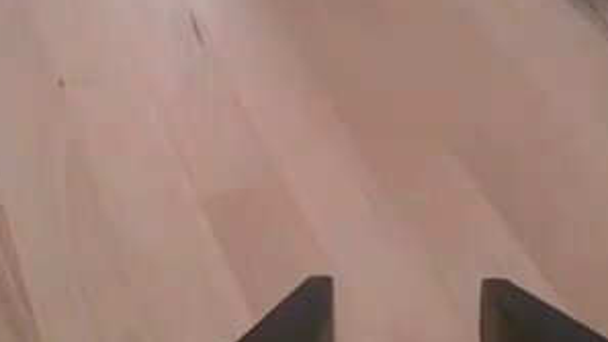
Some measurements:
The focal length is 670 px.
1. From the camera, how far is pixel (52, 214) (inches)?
That's 14.7 in.
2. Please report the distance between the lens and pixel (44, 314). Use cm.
About 33.8 cm from the camera.
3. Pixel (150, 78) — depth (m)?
Estimated at 0.426 m.
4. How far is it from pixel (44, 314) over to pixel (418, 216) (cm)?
roughly 19.8 cm
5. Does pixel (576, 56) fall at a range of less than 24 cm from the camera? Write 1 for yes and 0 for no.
0
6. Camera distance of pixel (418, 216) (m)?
0.360 m from the camera.
